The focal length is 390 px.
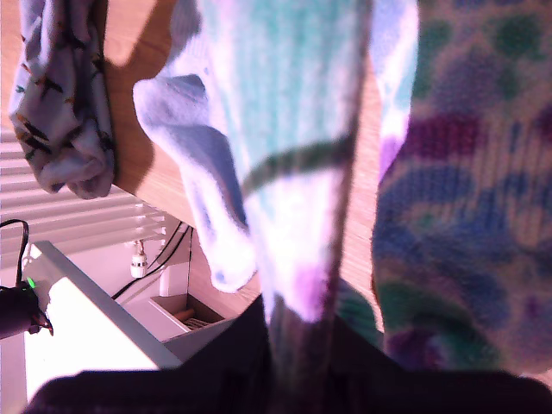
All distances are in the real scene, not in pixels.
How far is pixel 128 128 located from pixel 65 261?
0.28 meters

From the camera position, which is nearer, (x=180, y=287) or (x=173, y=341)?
(x=173, y=341)

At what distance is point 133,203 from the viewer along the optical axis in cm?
131.9

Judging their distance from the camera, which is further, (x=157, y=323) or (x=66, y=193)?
(x=157, y=323)

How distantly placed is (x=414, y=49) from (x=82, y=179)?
28.2cm

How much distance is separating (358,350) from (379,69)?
11.4 centimetres

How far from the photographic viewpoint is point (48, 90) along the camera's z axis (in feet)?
1.01

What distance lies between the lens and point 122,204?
4.221ft

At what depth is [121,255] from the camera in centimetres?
138.2

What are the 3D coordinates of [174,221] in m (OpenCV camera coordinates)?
(-0.425, 0.048, 1.546)

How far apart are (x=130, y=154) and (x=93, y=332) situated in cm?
22.7

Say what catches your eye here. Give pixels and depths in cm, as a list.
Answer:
- white sock (185,147): 21.7 cm

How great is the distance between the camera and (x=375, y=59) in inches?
6.12

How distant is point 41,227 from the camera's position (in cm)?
110.2

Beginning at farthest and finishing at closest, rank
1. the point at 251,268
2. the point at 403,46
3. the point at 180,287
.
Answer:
the point at 180,287 > the point at 251,268 > the point at 403,46

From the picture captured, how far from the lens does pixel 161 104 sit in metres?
0.23

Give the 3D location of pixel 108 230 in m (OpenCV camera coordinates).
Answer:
(-0.563, 0.070, 1.272)

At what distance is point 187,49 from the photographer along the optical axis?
0.24m
